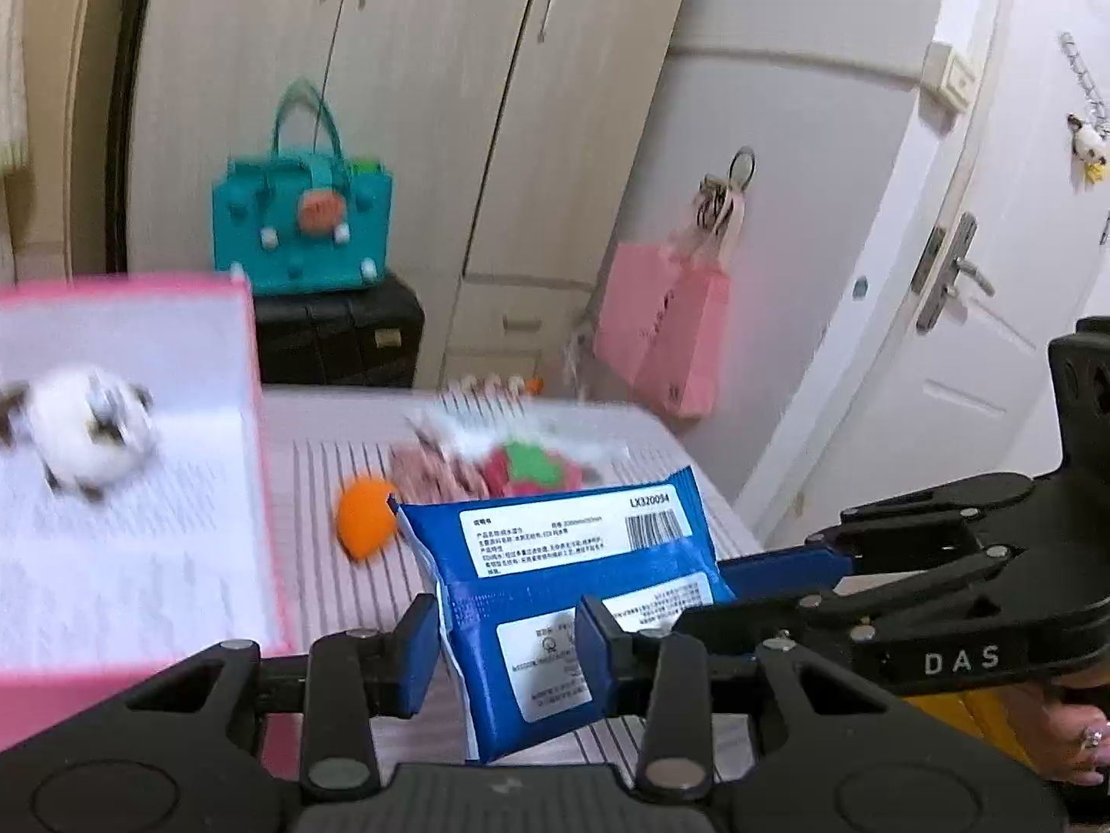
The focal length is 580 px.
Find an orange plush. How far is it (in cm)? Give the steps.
Location: (366, 522)
Endpoints: (365, 474), (365, 563)
Span in pixels = 563 − 474 = 89 px
Actual span ≈ 5.2 cm
Depth = focal length × actual span ÷ span in pixels = 580 × 5.2 ÷ 89 = 33.9 cm
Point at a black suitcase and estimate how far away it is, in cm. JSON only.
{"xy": [342, 338], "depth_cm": 94.0}
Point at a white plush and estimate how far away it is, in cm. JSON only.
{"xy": [85, 426], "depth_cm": 27.1}
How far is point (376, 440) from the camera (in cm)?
42.5
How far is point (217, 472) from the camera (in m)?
0.347
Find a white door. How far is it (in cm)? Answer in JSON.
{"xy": [957, 292], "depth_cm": 68.8}
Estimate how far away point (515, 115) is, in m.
1.002
